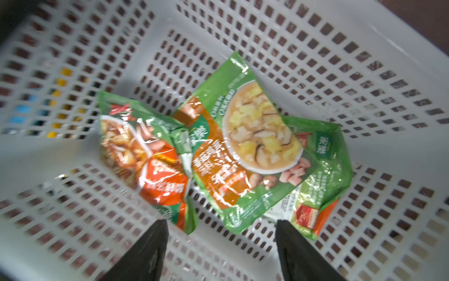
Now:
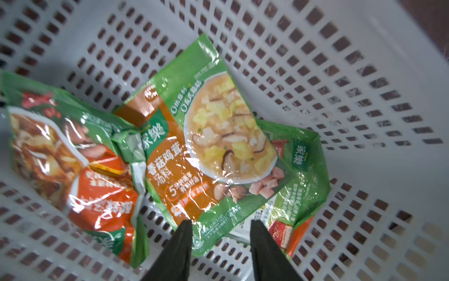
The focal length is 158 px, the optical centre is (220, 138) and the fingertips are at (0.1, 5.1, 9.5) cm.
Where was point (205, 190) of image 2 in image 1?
[241, 179]
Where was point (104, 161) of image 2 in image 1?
[163, 152]
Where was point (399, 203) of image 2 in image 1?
[421, 180]
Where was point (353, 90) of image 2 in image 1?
[366, 83]
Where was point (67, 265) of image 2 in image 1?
[142, 228]
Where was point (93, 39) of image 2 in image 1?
[151, 61]
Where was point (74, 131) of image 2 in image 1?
[143, 130]
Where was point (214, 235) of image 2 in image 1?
[250, 216]
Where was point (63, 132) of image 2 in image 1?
[136, 131]
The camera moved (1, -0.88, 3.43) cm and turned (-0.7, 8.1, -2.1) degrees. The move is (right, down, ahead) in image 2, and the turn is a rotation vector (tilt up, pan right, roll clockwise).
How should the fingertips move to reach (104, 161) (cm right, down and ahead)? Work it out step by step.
Match in image 1: (163, 152)
Lens distortion: small
Corrected for the turn = (163, 152) rotated by (0.7, -8.1, 2.1) degrees = (136, 148)
Shift in x = 136 − 104 = 32 px
Pixels from centre = 136 − 220 = -84 px
Depth = (focal length × move right − pixels from centre × move ahead) ÷ shift = (158 × 1 − (-84) × 3.43) ÷ 32 = (158 − (-288.12)) ÷ 32 = 446.12 ÷ 32 = 13.9 cm
Right of the camera = (x − centre x) × depth ÷ focal length = (104 − 220) × 13.9 ÷ 158 = -10.2 cm
Down from the camera = (y − centre y) × depth ÷ focal length = (161 − 138) × 13.9 ÷ 158 = 2.0 cm
From the fingertips = (right, down, depth) − fingertips = (-10.2, 2.0, 13.9) − (0.1, 5.1, 9.5) = (-10.3, -3.1, 4.4) cm
Between the fingers? no
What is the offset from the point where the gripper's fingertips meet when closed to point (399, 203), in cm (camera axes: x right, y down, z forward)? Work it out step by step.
Match in image 1: (421, 180)
Lens distortion: small
Corrected for the turn = (421, 180) rotated by (0.7, -8.1, 2.1) degrees = (369, 178)
Shift in x = 369 − 399 = -30 px
Pixels from centre = 369 − 220 = 149 px
Depth = (focal length × move right − pixels from centre × move ahead) ÷ shift = (158 × 1 − 149 × 3.43) ÷ (-30) = (158 − 511.07) ÷ (-30) = -353.07 ÷ (-30) = 11.8 cm
Right of the camera ≈ 13.4 cm
Down from the camera ≈ 4.5 cm
From the fingertips = (right, down, depth) − fingertips = (13.4, 4.5, 11.8) − (0.1, 5.1, 9.5) = (13.3, -0.6, 2.3) cm
Between the fingers? no
